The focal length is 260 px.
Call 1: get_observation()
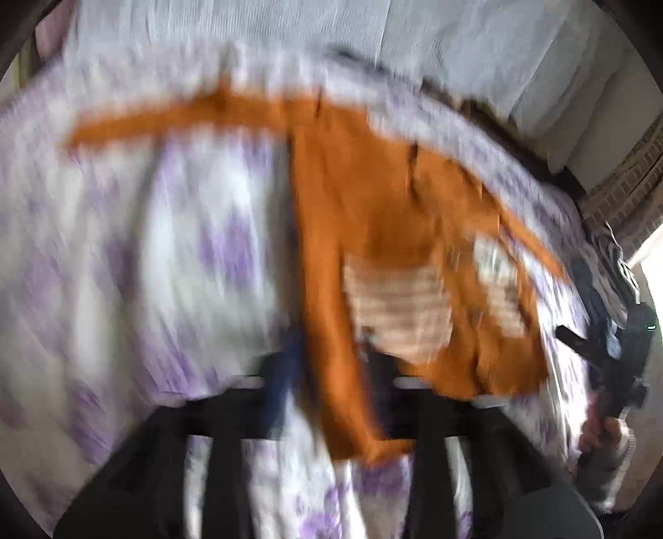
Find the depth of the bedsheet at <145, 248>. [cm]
Approx. 12.5cm
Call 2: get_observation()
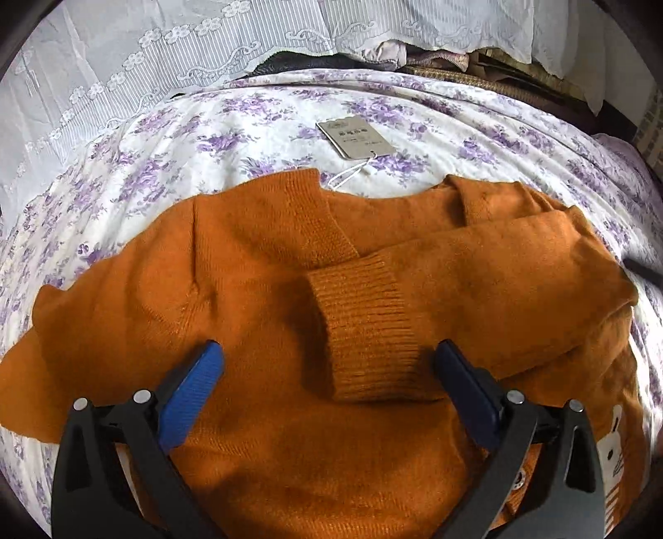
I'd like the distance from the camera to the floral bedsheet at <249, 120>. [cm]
Approx. 23.6cm
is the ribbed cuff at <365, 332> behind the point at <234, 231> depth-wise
No
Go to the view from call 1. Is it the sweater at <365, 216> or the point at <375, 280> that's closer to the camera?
The point at <375, 280>
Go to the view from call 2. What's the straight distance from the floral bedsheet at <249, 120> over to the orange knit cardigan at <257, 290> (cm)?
Approx. 21.7cm
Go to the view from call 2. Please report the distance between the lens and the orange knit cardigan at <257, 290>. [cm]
Approx. 11.9cm
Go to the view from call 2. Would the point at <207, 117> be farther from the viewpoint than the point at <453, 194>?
Yes
